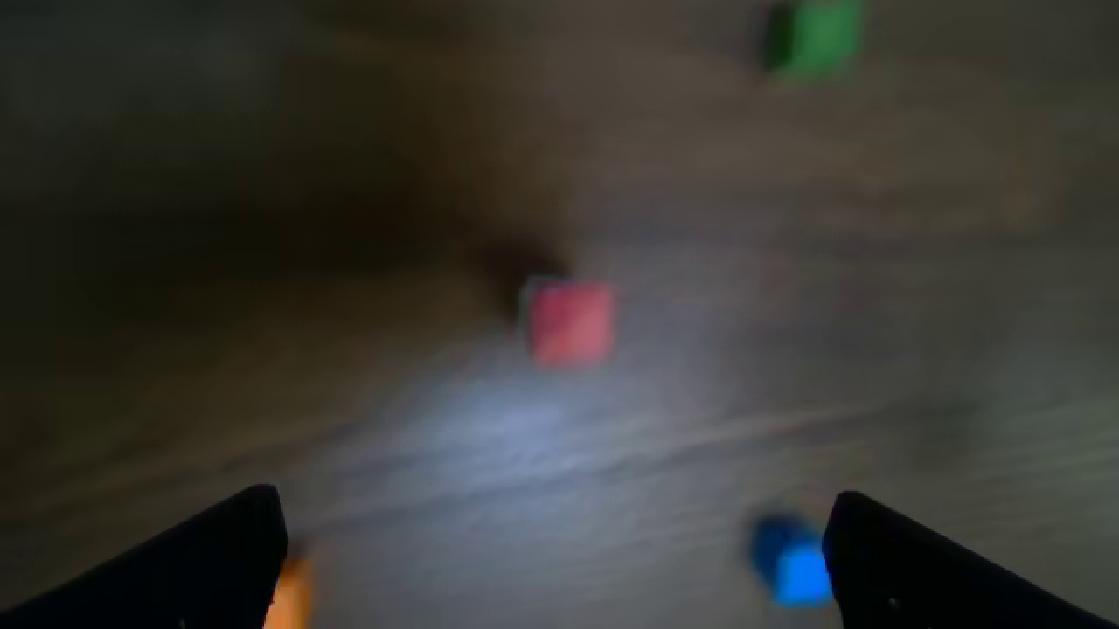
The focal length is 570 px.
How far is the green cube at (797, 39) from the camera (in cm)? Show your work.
Real span: about 4.0 cm
Endpoints: (763, 39), (861, 39)
Apparent span = 861 - 763 = 98 px
Distance = focal length * real span / apparent span = 570 * 4.0 / 98 = 23.3 cm
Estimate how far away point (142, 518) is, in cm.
23.3
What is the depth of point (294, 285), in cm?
23.5
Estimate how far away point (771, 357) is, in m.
0.27
